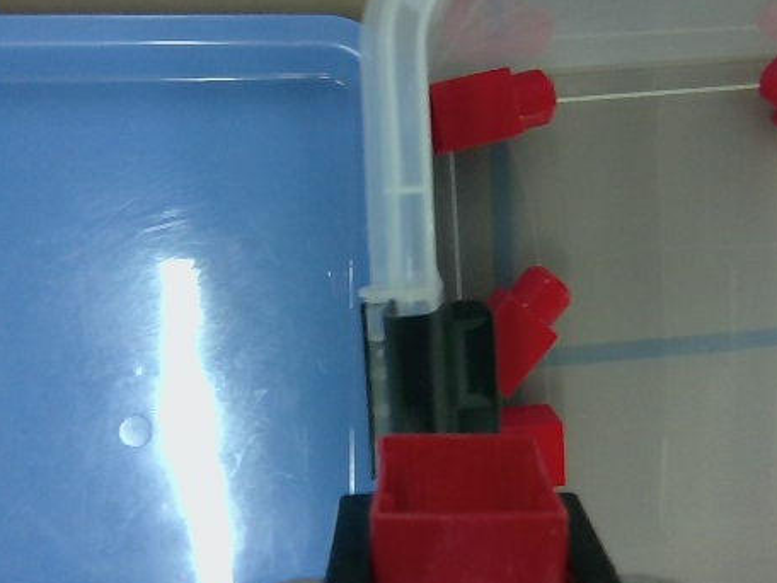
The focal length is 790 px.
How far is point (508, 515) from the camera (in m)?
0.136
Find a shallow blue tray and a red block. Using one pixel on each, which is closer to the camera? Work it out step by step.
Shallow blue tray: at (106, 220), depth ≈ 38.0 cm
Red block: at (469, 522), depth ≈ 13.4 cm
Comparison: 13.4 < 38.0
Closer to the camera: red block
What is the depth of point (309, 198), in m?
0.387
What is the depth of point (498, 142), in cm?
38.8
